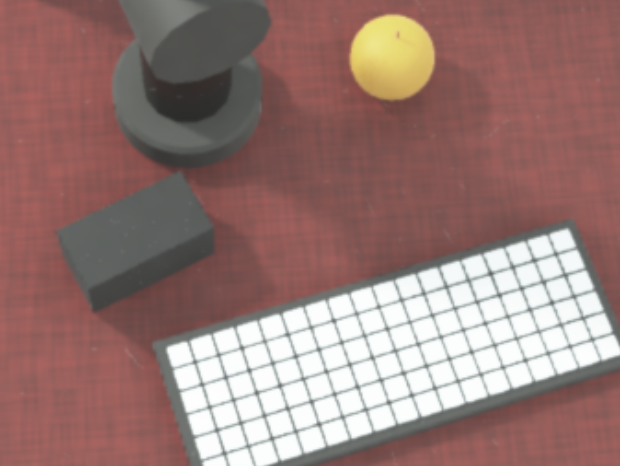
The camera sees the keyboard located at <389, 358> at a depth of 42.7 inches.
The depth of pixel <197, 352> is 42.4 inches.
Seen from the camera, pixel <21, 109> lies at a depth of 46.0 inches.
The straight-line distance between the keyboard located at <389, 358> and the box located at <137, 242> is 8.5 inches.
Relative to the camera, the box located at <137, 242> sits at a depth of 42.1 inches.
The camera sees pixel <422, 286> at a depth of 43.8 inches.
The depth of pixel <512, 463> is 42.4 inches.
